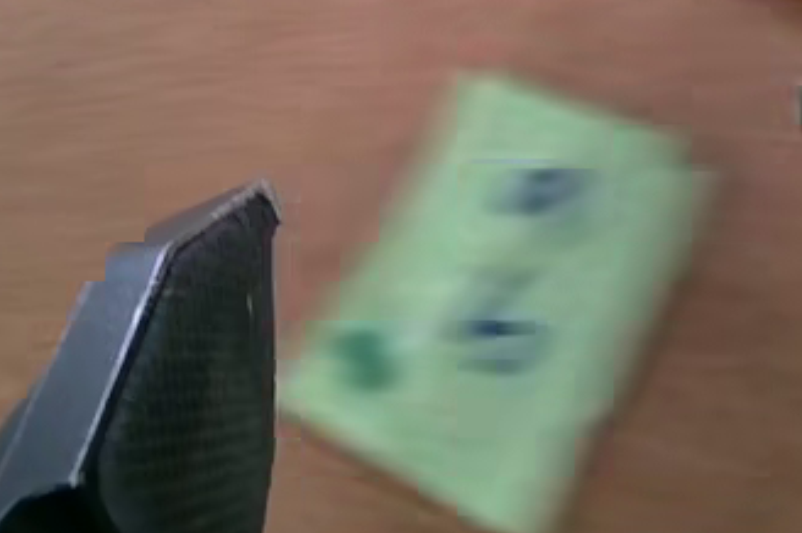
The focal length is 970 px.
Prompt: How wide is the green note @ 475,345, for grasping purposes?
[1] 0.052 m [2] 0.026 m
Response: 1

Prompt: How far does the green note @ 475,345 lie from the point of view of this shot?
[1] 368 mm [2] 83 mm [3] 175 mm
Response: 3

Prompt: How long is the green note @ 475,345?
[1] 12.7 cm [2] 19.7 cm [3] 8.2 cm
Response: 3

